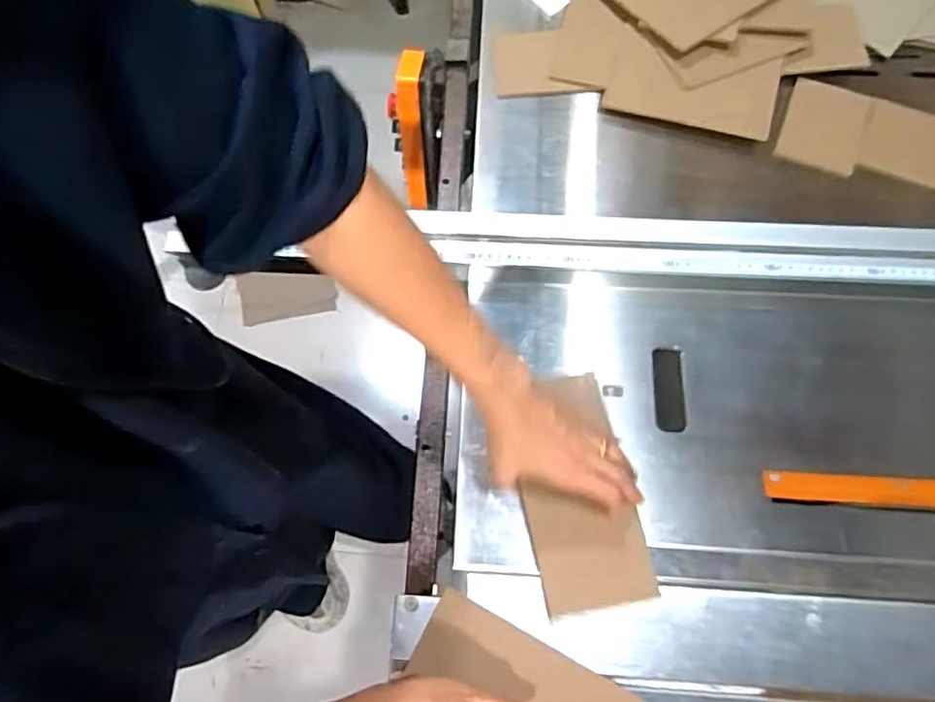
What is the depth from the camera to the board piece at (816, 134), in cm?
75.1
